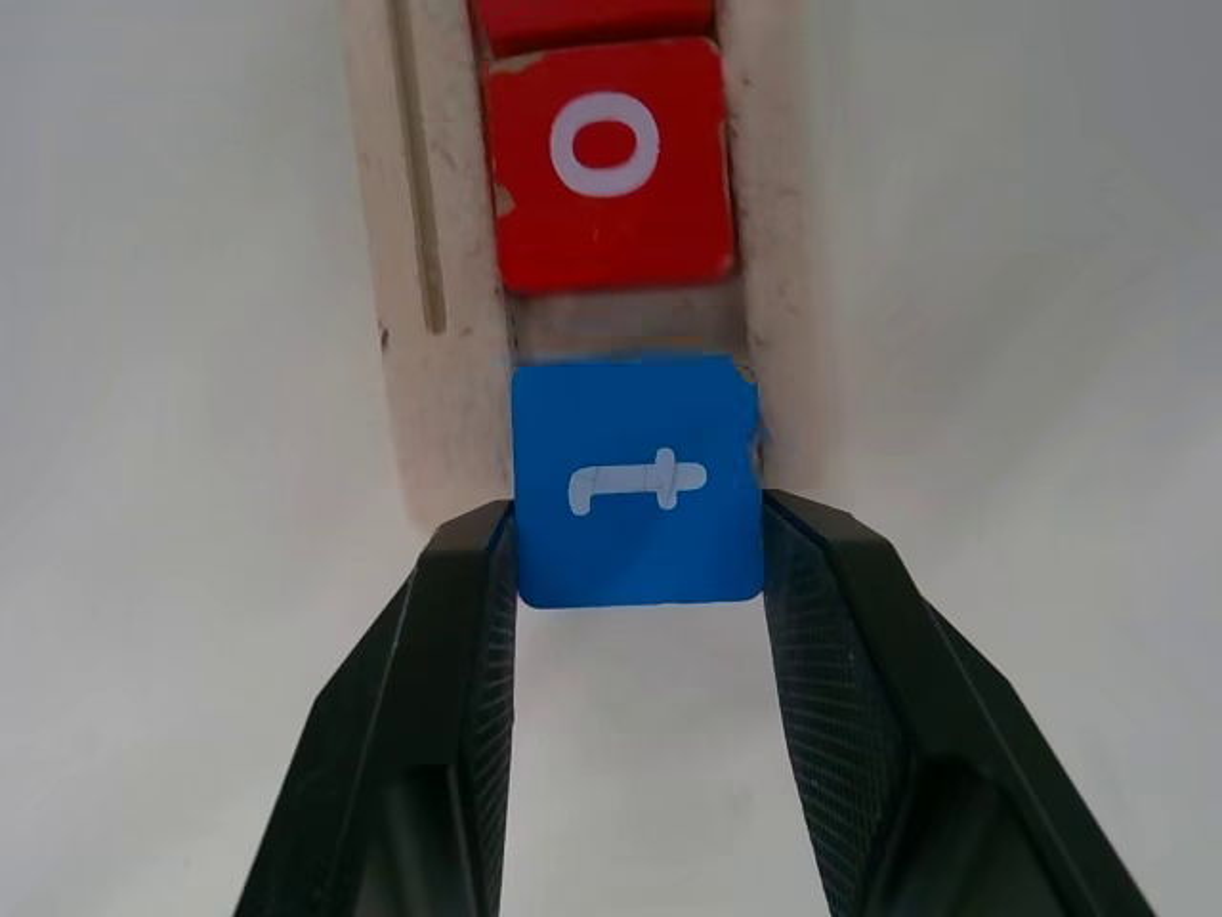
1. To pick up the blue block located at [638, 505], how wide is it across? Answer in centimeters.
I'd say 3.0 centimeters.
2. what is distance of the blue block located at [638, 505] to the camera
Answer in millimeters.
94 millimeters.
